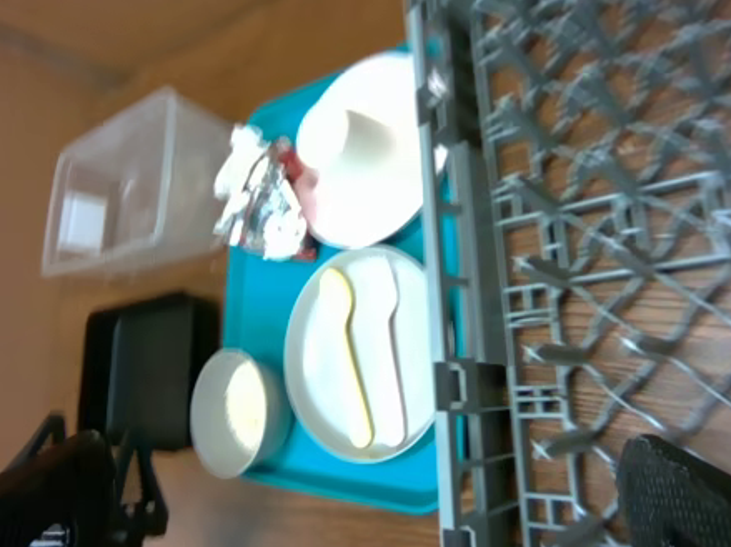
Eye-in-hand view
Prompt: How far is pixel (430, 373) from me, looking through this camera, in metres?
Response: Depth: 0.44 metres.

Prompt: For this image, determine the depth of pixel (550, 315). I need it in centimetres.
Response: The camera is 38 centimetres from pixel (550, 315).

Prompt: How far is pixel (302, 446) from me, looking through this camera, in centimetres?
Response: Somewhere near 53 centimetres.

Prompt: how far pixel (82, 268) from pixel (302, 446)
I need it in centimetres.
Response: About 42 centimetres.

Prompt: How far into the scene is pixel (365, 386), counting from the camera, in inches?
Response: About 19 inches from the camera.

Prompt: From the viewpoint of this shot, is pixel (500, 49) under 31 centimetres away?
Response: No

